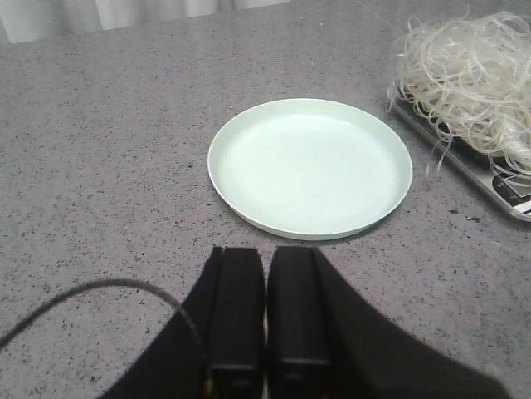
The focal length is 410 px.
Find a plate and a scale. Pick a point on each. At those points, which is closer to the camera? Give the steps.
Plate: pixel (307, 168), depth ≈ 38.9 cm
Scale: pixel (509, 191), depth ≈ 34.1 cm
Depths: 34.1 < 38.9
Answer: scale
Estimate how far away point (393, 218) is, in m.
0.346
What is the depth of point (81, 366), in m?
0.260
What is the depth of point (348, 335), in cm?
7.4
